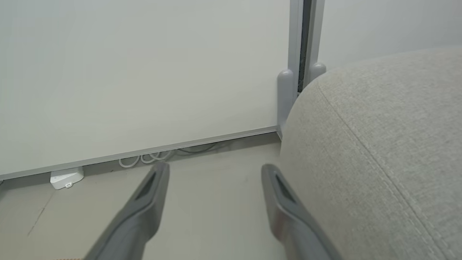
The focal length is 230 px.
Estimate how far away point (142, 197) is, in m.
0.085
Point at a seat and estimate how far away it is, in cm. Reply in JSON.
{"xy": [415, 155], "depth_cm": 17.4}
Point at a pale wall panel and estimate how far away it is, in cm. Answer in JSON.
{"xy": [104, 59], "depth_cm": 51.6}
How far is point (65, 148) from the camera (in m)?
0.663
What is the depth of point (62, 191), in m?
0.725
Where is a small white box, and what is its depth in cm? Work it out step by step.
Location: (67, 177)
Edges: (50, 181), (83, 175)
Span in pixels = √((83 − 50)² + (181 − 175)²) = 34 px
True span ≈ 9.9 cm
Depth = focal length × true span / span in pixels = 230 × 9.9 / 34 = 67.0 cm
